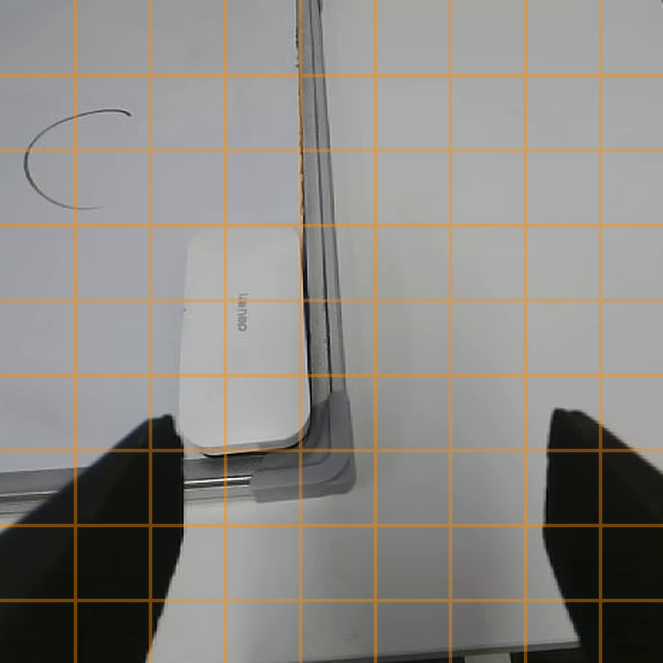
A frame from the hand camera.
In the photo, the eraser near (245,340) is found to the left of the gripper.
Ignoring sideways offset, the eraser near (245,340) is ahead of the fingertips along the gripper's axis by 204 mm.
